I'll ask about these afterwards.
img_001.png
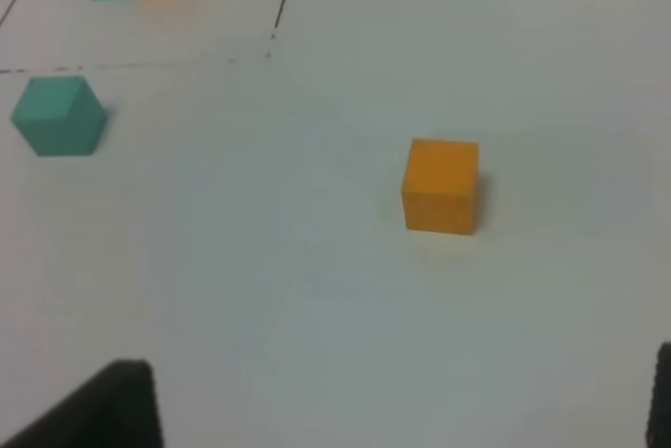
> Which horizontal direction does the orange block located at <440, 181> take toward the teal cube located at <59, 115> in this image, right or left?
left
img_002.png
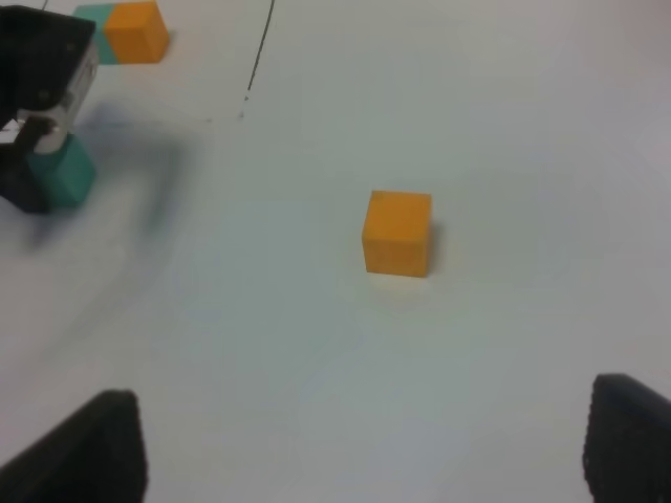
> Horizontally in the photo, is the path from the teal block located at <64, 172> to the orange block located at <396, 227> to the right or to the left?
right
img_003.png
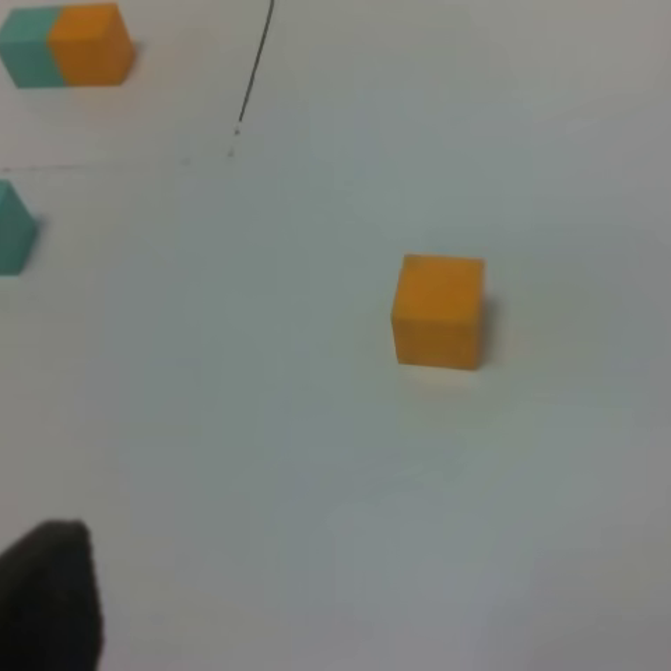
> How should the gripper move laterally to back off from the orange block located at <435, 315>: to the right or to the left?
left
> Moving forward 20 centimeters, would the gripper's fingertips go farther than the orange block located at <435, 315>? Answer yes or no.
no
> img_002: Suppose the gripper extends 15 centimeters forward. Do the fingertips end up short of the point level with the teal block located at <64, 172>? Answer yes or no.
yes
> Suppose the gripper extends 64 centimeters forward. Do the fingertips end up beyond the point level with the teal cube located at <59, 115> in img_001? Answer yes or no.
yes
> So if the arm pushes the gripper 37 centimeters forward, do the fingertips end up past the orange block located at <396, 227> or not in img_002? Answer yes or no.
yes
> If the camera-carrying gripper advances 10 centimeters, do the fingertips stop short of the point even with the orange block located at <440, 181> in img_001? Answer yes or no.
yes
